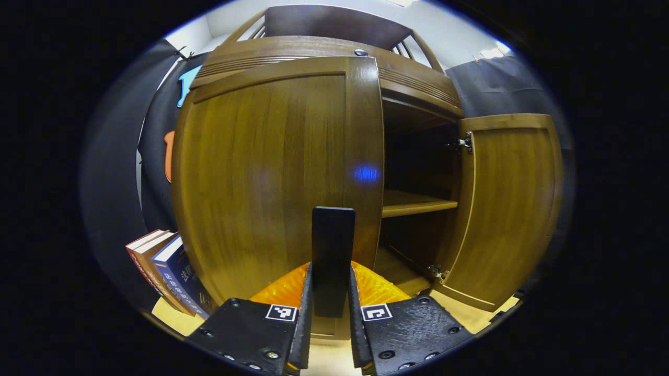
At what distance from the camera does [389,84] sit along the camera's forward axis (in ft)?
0.676

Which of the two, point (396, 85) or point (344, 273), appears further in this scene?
point (396, 85)

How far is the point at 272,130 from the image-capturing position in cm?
15.3

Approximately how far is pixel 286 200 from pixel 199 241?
0.154m

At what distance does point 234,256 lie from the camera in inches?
6.83

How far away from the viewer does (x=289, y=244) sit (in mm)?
170

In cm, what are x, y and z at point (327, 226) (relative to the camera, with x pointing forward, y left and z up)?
(12.2, 0.4, -3.2)

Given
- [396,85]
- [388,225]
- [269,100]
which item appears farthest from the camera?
[388,225]

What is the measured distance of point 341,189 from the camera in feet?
0.525

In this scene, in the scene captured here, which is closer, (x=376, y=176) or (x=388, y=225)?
(x=376, y=176)

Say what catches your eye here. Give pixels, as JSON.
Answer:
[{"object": "shoe cabinet", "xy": [324, 49]}, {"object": "wooden shelf", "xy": [415, 203]}]

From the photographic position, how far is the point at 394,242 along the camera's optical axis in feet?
1.837

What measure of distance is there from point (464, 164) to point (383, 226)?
431 mm

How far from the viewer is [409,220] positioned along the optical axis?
1.594ft

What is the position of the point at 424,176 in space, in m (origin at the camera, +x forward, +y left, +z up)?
(0.409, -0.248, 0.037)

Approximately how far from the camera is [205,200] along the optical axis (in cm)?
16.2

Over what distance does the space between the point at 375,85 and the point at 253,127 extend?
0.139 metres

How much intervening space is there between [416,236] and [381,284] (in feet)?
1.364
